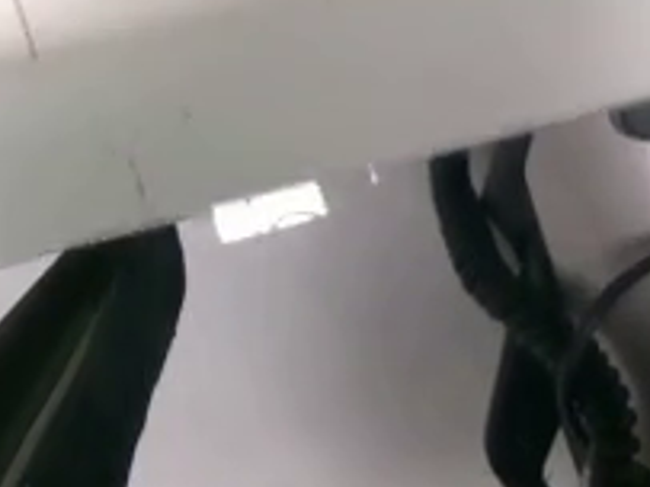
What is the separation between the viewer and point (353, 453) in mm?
711

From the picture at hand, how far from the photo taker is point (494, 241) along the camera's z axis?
492mm

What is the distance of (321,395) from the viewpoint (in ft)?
2.30

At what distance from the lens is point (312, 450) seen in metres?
0.71

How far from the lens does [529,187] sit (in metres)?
0.47

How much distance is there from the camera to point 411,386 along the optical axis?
69.7 centimetres

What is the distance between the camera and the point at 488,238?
0.49m

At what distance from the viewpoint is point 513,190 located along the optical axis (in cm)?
47.6
